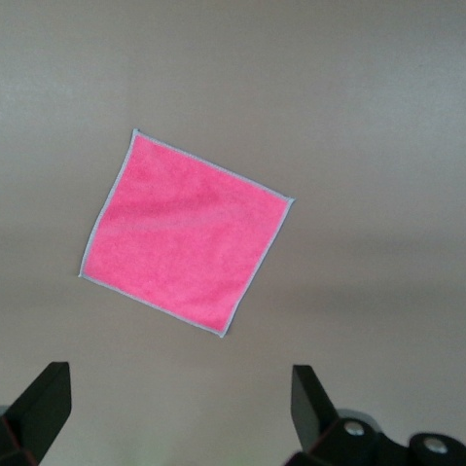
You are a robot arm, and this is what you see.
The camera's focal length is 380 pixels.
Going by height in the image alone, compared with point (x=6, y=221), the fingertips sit lower.
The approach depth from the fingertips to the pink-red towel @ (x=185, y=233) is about 387 millimetres.
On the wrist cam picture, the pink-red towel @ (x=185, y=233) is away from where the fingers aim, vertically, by 17 millimetres up.
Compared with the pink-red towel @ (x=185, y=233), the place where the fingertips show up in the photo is lower.
